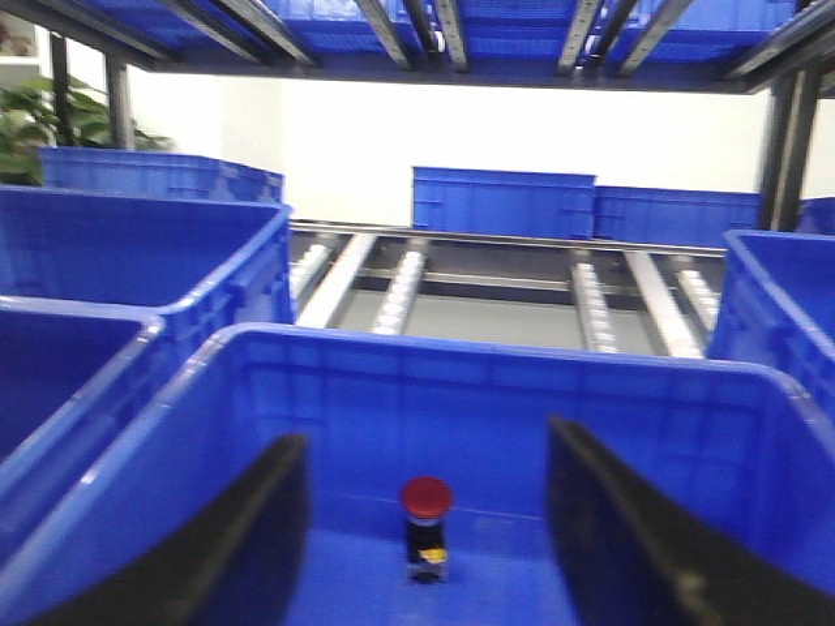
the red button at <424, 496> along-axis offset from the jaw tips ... 28.2 cm.
